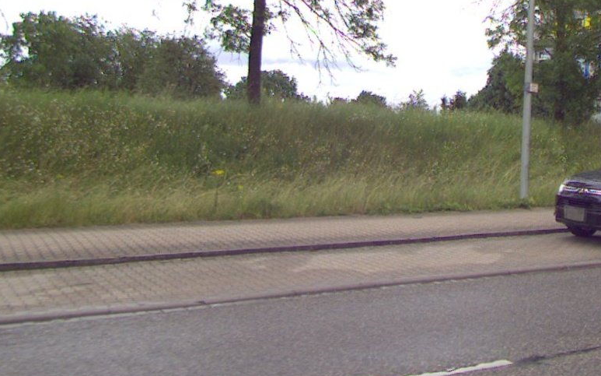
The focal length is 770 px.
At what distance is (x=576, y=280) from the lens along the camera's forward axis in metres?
8.82

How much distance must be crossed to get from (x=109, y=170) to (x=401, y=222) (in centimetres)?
620

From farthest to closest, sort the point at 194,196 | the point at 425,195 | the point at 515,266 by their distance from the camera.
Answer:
the point at 425,195
the point at 194,196
the point at 515,266

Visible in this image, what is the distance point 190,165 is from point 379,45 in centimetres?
593

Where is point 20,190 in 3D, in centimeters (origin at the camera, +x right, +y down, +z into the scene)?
(-485, 2, 1395)

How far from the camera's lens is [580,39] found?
23918mm

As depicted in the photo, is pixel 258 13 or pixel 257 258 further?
pixel 258 13

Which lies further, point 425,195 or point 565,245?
point 425,195

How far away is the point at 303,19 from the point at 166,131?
19.0 feet

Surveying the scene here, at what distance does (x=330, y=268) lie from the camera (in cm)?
966

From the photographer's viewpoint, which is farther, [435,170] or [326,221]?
[435,170]

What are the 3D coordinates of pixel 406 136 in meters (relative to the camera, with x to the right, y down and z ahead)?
(2.80, -1.30, 19.90)

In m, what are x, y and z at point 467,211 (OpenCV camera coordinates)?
(3.30, 0.44, 14.84)

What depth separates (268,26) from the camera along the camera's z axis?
798 inches

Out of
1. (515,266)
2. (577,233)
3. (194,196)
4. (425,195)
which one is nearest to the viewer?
(515,266)

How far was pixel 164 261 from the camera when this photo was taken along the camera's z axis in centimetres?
993

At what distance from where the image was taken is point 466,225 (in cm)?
1291

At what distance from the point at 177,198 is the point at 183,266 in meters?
4.30

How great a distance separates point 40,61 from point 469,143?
67662mm

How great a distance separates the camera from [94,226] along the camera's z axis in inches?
487

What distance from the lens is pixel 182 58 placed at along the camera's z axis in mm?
66080

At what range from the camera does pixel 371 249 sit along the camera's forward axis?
10903 millimetres

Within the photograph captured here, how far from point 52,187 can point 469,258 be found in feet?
22.8
